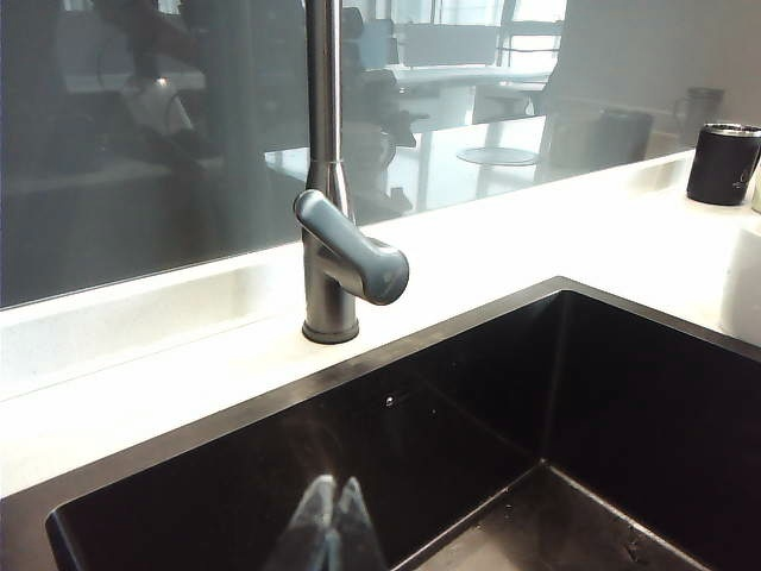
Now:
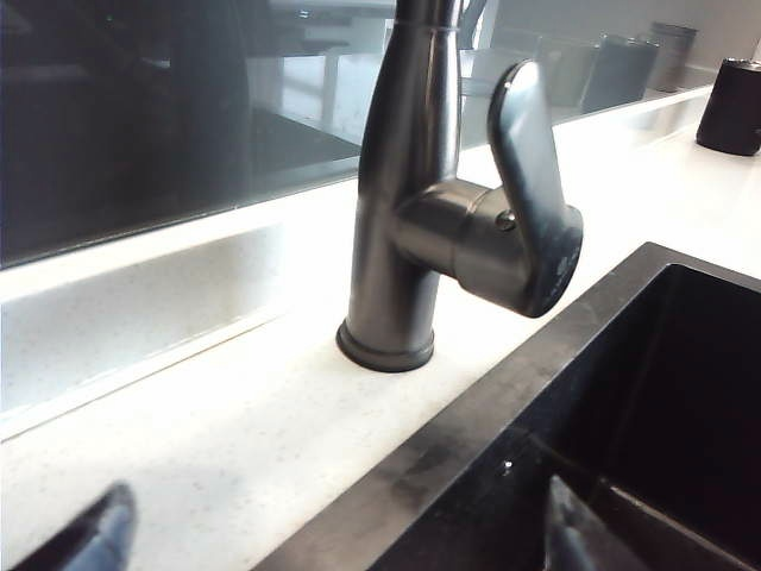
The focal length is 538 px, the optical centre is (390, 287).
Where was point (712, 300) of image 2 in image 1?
[593, 314]
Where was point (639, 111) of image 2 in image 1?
[612, 173]
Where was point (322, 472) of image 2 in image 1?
[268, 385]
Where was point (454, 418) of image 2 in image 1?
[347, 364]
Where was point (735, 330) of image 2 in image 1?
[609, 336]
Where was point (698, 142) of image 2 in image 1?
[688, 195]
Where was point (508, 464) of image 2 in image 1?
[385, 397]
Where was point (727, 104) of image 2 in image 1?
[707, 163]
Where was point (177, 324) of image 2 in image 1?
[212, 315]
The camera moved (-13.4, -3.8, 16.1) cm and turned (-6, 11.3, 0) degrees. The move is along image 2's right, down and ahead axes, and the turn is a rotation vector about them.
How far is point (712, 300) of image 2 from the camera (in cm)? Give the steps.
In image 1: (593, 314)
Lens distortion: small
Corrected for the turn = (593, 314) rotated by (6, -11.3, 0) degrees = (479, 257)
Shift in x = 479 - 712 = -233 px
Pixels from centre = 479 - 390 = 89 px
Depth = (focal length × move right - pixels from centre × move ahead) / shift = (538 × (-13.4) - 89 × 16.1) / (-233) = (-7209.2 - 1432.9) / (-233) = -8642.1 / (-233) = 37.1 cm
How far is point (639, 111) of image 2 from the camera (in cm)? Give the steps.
In image 1: (612, 173)
Lens distortion: small
Corrected for the turn = (612, 173) rotated by (6, -11.3, 0) degrees = (500, 121)
Shift in x = 500 - 639 = -139 px
Pixels from centre = 500 - 390 = 110 px
Depth = (focal length × move right - pixels from centre × move ahead) / shift = (538 × (-13.4) - 110 × 16.1) / (-139) = (-7209.2 - 1771) / (-139) = -8980.2 / (-139) = 64.6 cm
